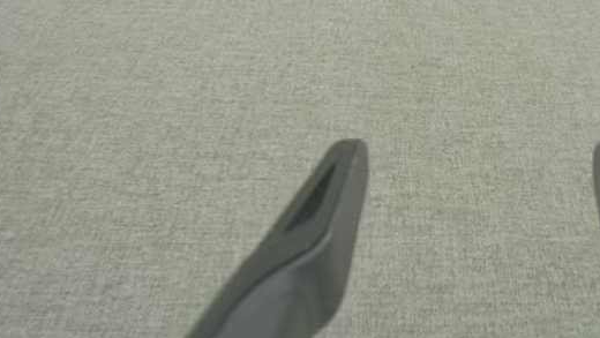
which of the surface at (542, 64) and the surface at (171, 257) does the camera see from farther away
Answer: surface at (542, 64)
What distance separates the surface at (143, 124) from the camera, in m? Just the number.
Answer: 0.251
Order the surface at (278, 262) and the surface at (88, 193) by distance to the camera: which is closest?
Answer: surface at (278, 262)
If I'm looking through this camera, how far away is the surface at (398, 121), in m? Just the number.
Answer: 0.239
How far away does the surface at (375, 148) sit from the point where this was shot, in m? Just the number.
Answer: 0.229
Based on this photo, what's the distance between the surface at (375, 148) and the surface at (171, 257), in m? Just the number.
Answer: 0.083
